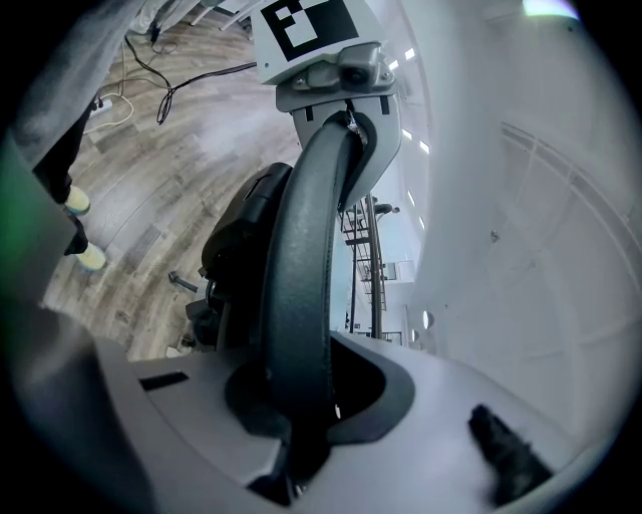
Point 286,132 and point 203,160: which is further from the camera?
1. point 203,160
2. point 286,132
2

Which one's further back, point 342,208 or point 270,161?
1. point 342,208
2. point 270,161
2

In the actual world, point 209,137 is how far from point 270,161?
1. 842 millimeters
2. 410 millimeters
1

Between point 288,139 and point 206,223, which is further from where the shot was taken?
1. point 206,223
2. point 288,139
2

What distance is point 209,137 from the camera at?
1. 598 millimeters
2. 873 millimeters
2

